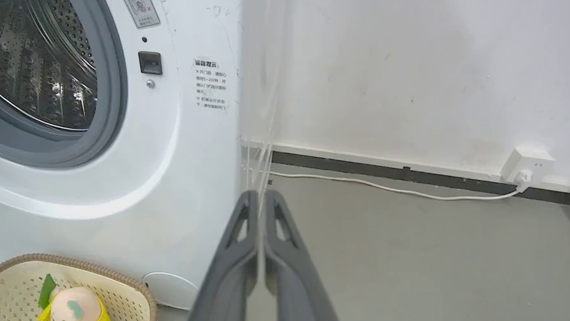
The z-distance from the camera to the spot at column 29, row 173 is 43 centimetres.
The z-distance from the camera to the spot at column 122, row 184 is 41 centimetres.
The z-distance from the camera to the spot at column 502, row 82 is 81 centimetres.
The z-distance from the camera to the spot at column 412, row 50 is 79 centimetres.
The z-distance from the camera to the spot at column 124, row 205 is 41 centimetres.
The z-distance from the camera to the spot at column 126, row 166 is 40 centimetres.
